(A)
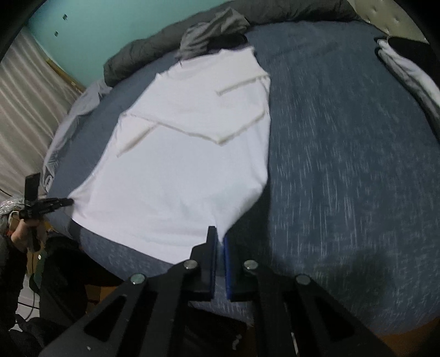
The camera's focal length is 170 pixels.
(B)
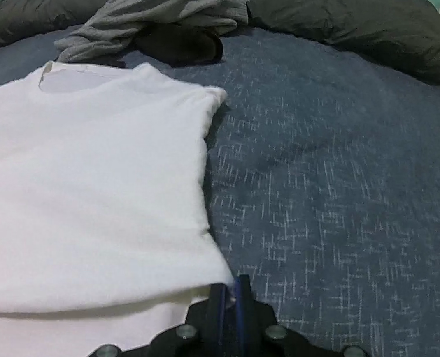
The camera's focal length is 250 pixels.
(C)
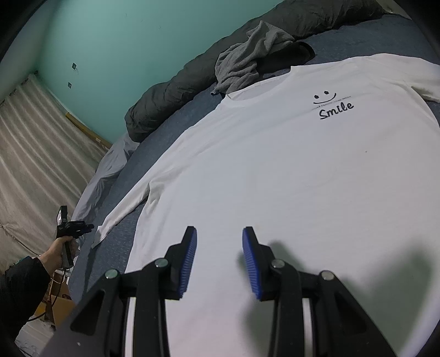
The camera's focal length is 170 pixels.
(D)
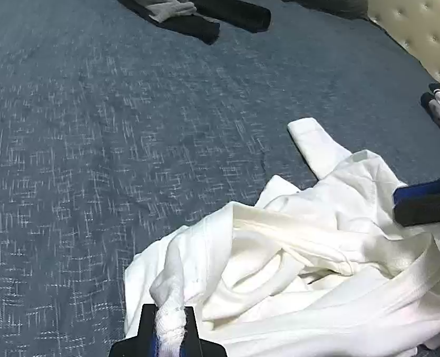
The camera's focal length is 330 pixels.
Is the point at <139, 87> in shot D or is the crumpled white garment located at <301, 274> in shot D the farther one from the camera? point at <139, 87> in shot D
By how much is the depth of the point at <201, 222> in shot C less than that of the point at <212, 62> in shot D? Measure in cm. 29.4
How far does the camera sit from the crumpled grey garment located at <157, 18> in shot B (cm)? 42.2
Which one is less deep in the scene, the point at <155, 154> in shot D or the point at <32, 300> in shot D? point at <32, 300> in shot D
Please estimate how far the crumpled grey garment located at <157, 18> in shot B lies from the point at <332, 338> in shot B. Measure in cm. 54.9
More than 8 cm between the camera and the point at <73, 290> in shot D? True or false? true
